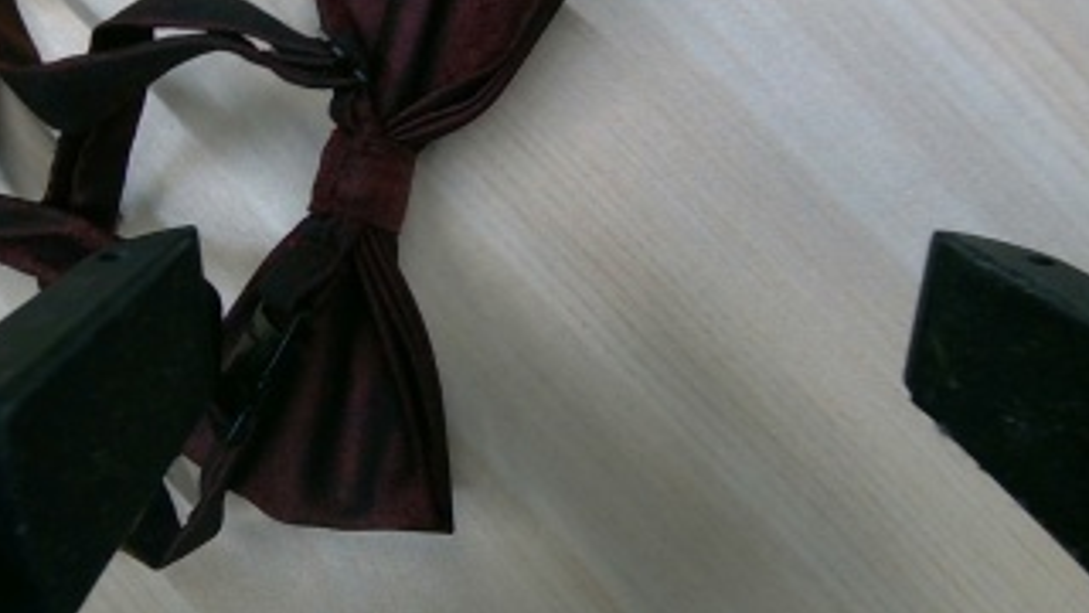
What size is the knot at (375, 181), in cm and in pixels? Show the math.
True span ≈ 1.6 cm
Edges: (321, 168), (410, 190)
Span in pixels = √((410 − 321)² + (190 − 168)²) = 92 px
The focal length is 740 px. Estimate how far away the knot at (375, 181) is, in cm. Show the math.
Distance = focal length × true span ÷ span in pixels = 740 × 1.6 ÷ 92 = 12.9 cm
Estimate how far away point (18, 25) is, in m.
0.153
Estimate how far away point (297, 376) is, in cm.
12.7
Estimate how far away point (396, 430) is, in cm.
12.8
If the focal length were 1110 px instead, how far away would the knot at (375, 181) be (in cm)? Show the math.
Distance = focal length × true span ÷ span in pixels = 1110 × 1.6 ÷ 92 = 19.3 cm
